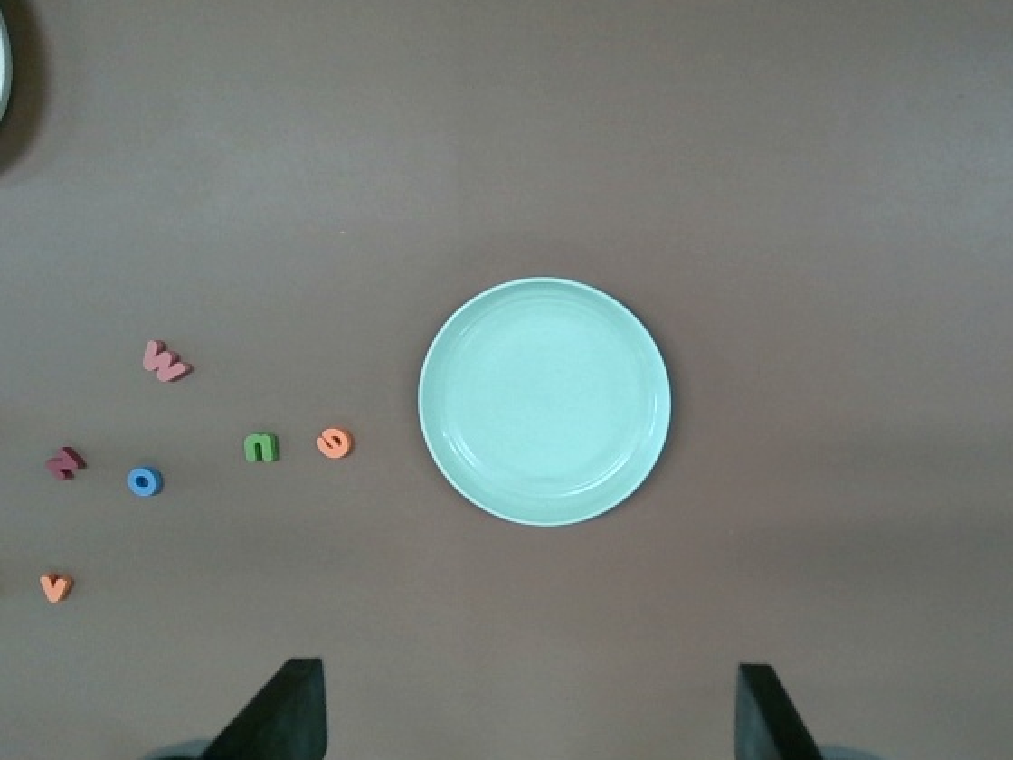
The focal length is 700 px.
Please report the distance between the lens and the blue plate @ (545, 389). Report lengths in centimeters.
~56.9 cm.

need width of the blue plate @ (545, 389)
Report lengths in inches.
~7.8 in.

